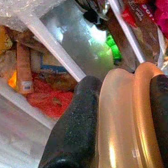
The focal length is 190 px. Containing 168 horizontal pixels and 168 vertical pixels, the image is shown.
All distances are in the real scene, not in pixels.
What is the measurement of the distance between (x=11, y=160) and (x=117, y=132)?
2.637 ft

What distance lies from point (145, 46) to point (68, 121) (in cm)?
29.6

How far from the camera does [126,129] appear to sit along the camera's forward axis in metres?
0.071

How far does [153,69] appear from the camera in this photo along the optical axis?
10.3 centimetres

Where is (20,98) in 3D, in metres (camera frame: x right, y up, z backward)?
(-0.177, -0.040, -0.557)

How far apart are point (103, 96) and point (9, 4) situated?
214mm

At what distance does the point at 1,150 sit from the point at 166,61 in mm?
676

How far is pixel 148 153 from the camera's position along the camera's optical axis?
63 millimetres

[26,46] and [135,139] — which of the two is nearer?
[135,139]

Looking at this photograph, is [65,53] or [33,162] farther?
[33,162]

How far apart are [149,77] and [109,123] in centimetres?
3.7

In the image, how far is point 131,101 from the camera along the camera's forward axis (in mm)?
81

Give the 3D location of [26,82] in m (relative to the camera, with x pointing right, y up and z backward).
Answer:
(-0.153, 0.004, -0.534)

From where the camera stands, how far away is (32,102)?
0.571 metres

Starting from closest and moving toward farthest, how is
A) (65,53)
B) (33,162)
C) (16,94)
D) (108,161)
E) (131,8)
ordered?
(108,161) → (131,8) → (65,53) → (16,94) → (33,162)

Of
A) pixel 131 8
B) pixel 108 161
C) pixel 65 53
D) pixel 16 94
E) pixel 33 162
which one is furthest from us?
pixel 33 162

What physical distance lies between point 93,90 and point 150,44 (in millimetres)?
270

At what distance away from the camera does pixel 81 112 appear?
2.76 inches

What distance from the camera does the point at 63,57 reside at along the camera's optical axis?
0.421 metres

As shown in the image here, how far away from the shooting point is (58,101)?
569 millimetres

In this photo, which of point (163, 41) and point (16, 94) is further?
point (16, 94)

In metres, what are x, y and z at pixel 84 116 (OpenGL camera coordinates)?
(0.000, -0.012, -0.069)

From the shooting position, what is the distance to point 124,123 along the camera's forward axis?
0.238 feet
